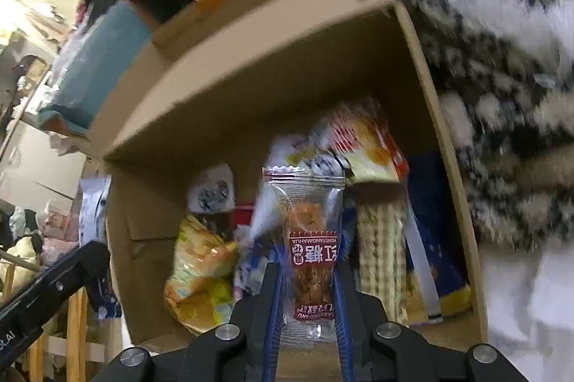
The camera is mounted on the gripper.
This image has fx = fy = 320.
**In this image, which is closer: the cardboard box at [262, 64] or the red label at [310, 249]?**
the red label

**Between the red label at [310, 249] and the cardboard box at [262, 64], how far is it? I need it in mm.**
roughly 113 millimetres

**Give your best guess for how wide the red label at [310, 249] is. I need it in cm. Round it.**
roughly 2 centimetres

